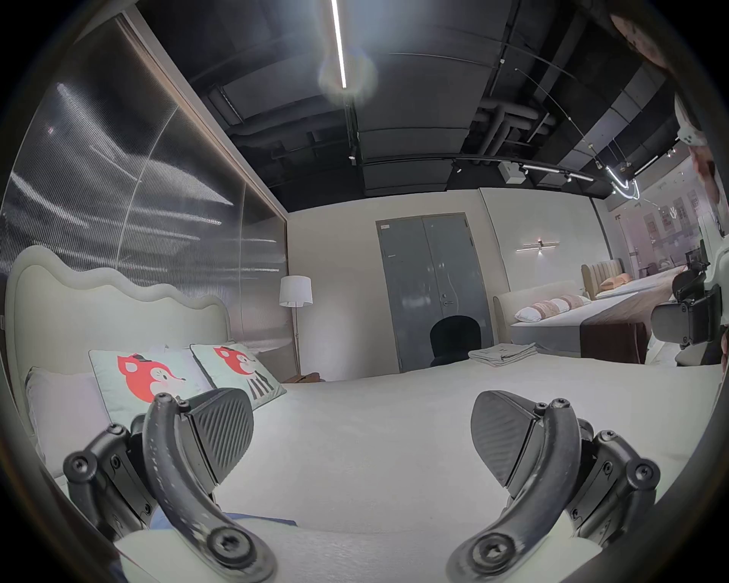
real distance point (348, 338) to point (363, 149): 7.8ft
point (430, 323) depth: 9.3ft
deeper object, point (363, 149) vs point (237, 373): Point (363, 149)
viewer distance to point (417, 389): 2.9ft
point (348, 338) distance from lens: 9.3ft
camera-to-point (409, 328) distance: 9.3ft
